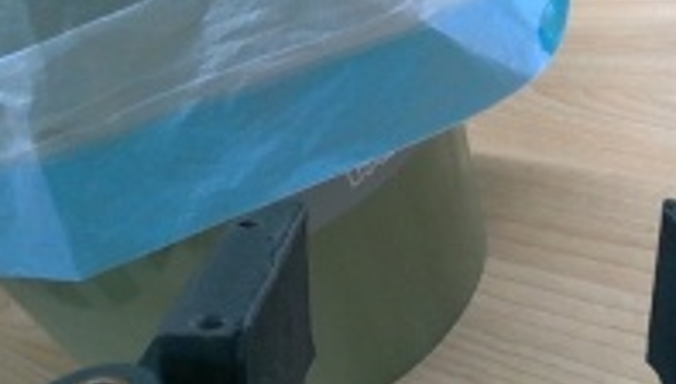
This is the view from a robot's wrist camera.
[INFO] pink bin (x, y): Not in this picture.
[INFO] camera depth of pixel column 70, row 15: 6.5 inches.
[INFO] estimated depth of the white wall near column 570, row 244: No white wall in view.
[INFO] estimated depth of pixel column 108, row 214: 6.9 inches.
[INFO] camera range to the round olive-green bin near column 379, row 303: 9.2 inches.
